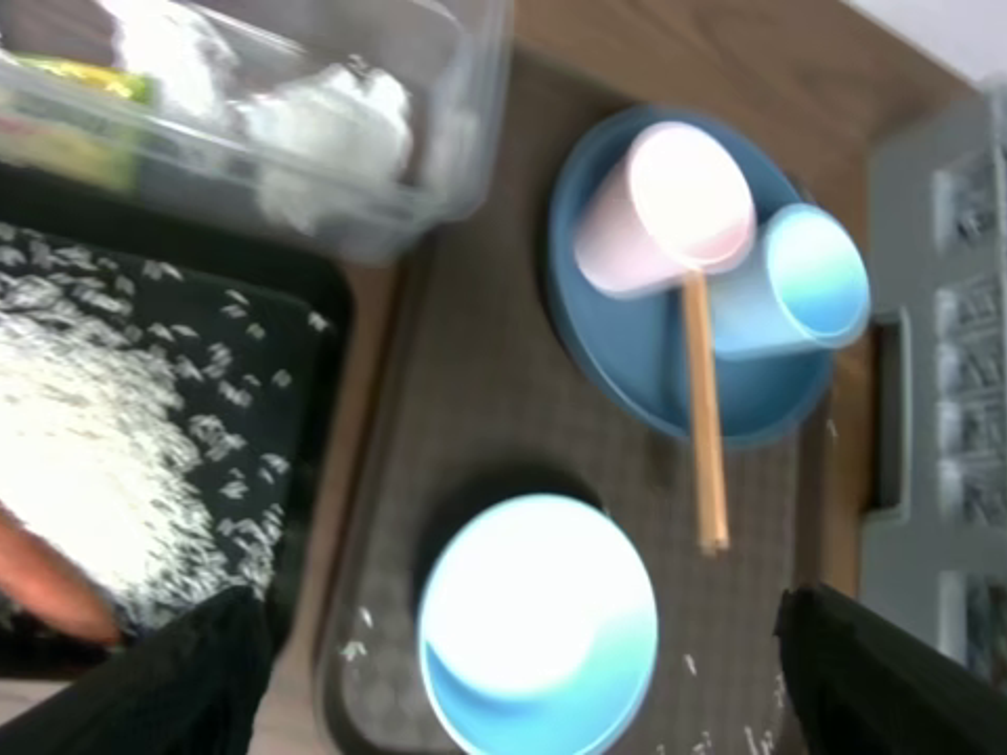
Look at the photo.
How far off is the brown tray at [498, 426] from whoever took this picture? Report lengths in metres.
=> It's roughly 0.373 m from the lens.
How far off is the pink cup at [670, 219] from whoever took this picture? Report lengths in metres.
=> It's roughly 0.350 m from the lens.
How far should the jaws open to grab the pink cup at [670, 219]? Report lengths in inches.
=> Just about 3.7 in.
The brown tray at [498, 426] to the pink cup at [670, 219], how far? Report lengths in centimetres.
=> Around 14.2 cm.
